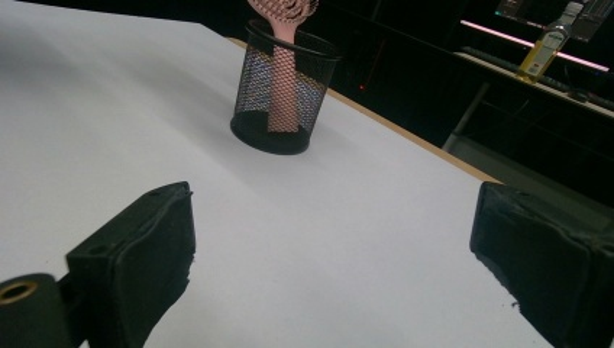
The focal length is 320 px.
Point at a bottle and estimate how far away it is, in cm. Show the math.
Position in the image: (555, 35)
Edge pixels: (540, 34), (559, 48)
Size in the image = √((559 − 540)² + (48 − 34)²) = 24 px
Real size ≈ 7.4 cm
Distance = focal length × real size / size in the image = 320 × 7.4 / 24 = 98.7 cm
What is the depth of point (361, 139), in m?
0.395
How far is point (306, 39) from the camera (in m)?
0.306
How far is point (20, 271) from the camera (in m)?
0.140
